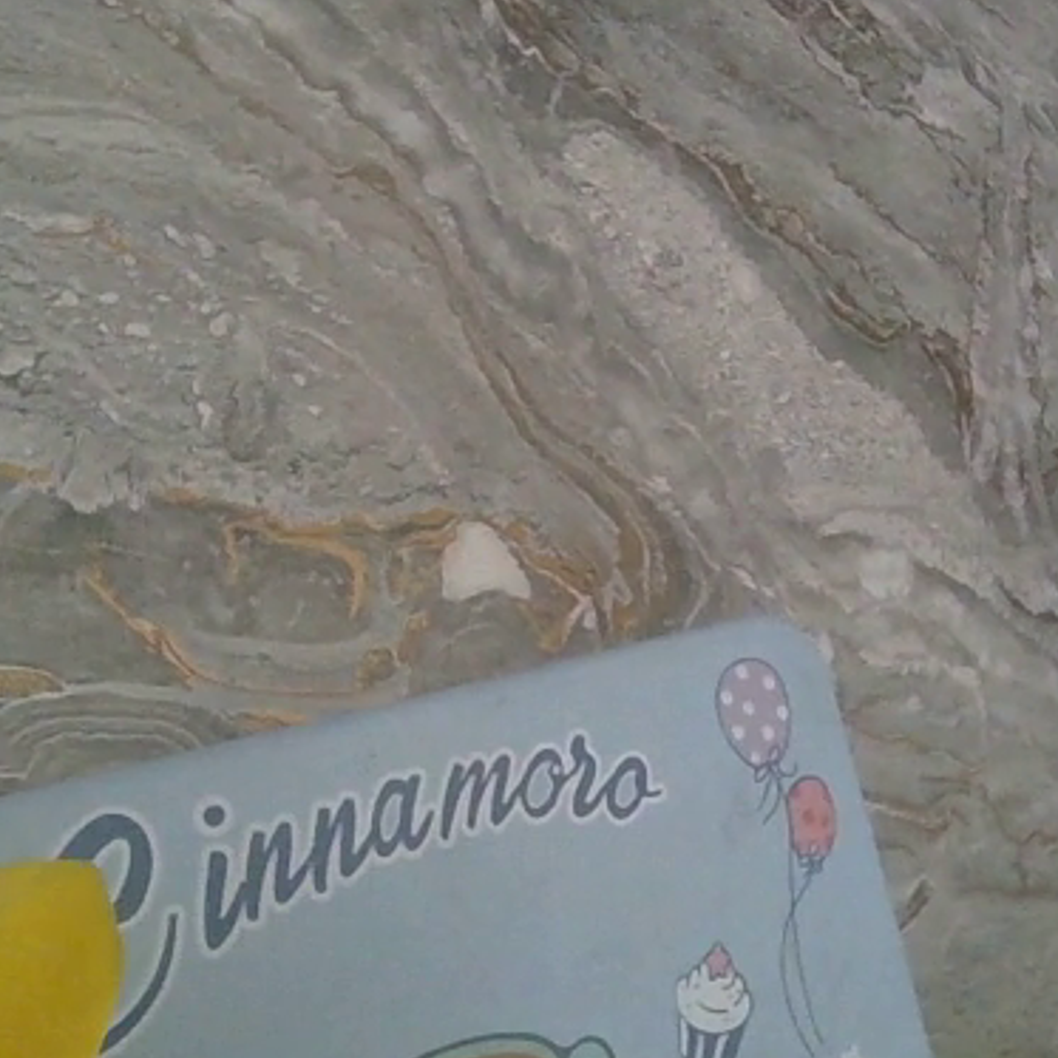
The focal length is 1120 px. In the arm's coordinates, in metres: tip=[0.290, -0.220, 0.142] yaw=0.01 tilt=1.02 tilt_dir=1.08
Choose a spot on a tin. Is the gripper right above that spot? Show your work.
Tin: pixel (432, 960)
Going straight down, the gripper lands at: (391, 937)
Offset right in the image ~ 0.006 m
Offset up in the image ~ -0.002 m
Image right, in the arm's axes = (cos(yaw), sin(yaw)) = (cos(0.01), sin(0.01)) = (1.000, 0.010)
Image up, in the arm's axes = (-sin(yaw), cos(yaw)) = (-0.010, 1.000)
Move = offset right * image right + offset up * image up = 0.006 * (1.000, 0.010) + (-0.002) * (-0.010, 1.000) = (0.006, -0.002) m
Goal = tip + move = (0.290, -0.220) + (0.006, -0.002) = (0.296, -0.222) m
Distance to move = sqrt(0.006**2 + (-0.002)**2) = 0.006 m
Lined up (within 0.02 m)? 0.006 < 0.02, so yes
